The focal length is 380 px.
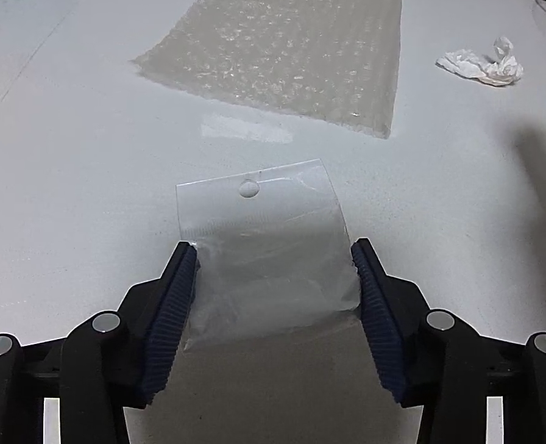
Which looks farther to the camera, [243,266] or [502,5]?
[502,5]

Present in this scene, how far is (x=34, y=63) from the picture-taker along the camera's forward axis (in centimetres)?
23.0

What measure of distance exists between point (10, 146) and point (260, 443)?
0.706 feet

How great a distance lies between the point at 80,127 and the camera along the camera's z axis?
0.201 m

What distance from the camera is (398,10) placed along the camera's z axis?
0.296 metres

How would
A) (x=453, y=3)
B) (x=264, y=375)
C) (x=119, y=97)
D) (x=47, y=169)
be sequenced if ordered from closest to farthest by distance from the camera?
(x=264, y=375), (x=47, y=169), (x=119, y=97), (x=453, y=3)

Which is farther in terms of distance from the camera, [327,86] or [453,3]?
[453,3]

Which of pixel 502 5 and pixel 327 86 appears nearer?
pixel 327 86

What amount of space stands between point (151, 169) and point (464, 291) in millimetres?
171

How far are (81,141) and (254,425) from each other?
0.574ft

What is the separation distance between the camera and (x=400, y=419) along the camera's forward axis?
0.136 meters

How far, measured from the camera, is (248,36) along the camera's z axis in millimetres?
253

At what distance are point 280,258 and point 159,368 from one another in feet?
0.195

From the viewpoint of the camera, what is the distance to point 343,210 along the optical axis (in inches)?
7.26

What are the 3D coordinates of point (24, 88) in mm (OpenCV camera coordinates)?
(-182, -90, 216)

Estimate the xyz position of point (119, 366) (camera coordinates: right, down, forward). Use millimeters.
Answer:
(-31, 31, 69)

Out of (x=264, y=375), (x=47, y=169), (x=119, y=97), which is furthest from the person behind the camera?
(x=119, y=97)

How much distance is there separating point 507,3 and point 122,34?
1.490 feet

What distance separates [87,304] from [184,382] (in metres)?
0.055

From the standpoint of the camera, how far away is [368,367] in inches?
5.79

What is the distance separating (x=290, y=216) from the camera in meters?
0.135

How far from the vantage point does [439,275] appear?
169mm

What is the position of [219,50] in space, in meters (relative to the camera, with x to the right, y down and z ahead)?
(-0.038, -0.119, 0.242)
